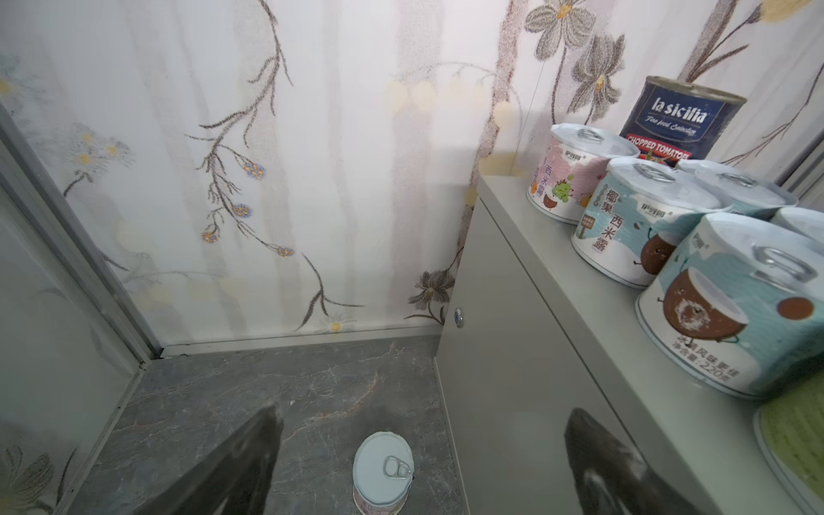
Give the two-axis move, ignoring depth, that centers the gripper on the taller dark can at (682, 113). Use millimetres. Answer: right by 216 millimeters / up by 79 millimeters
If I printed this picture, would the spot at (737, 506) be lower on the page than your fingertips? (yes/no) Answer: yes
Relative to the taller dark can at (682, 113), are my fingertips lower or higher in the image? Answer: lower
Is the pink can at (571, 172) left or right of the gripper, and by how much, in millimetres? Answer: right by 127 millimeters
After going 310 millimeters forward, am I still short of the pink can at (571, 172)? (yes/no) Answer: no
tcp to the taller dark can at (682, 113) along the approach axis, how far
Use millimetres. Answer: 194 millimeters
